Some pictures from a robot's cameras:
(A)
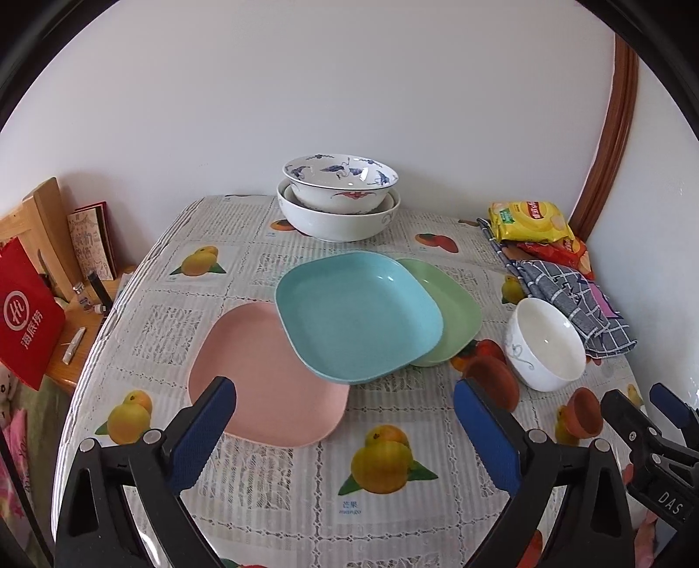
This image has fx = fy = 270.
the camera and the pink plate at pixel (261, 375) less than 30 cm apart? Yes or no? yes
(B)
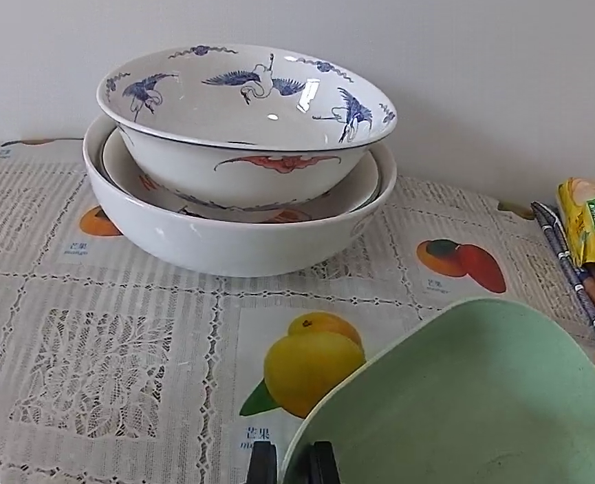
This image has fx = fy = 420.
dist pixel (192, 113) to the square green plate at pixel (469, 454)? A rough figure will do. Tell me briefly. Straight line: 28 cm.
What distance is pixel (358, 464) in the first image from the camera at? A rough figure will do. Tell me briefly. Maybe 20 cm.
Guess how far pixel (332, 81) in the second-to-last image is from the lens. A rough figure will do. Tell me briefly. About 36 cm.
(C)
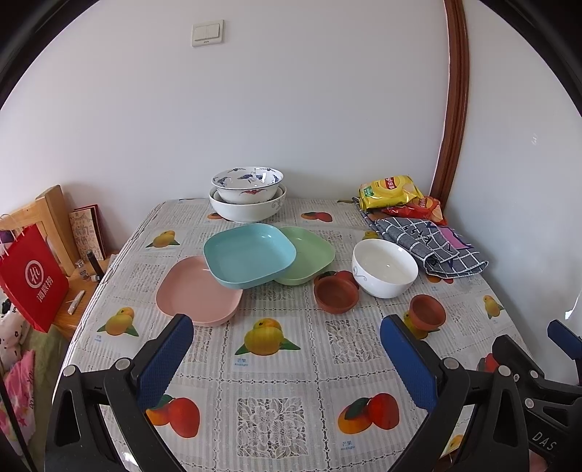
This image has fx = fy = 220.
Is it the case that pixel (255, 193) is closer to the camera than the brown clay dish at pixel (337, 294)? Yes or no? no
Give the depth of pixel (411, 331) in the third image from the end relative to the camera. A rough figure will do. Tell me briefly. I'd estimate 25 cm.
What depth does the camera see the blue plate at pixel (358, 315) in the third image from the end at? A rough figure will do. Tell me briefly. 27 cm or so.
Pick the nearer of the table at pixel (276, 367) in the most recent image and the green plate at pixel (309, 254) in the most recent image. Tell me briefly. The table sits closer.
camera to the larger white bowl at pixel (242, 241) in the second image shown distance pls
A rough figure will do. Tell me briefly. It's about 20 cm away.
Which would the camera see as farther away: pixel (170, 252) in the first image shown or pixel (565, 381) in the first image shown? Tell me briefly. Pixel (170, 252) in the first image shown, I'd say.
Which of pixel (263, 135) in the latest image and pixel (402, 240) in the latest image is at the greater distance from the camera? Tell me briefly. Farther: pixel (263, 135) in the latest image
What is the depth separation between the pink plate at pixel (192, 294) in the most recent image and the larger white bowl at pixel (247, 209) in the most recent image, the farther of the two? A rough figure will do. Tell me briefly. Depth difference is 13 cm.
